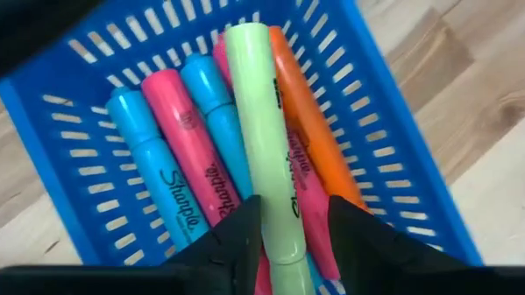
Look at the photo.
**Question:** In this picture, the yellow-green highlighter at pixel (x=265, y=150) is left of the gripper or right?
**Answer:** left

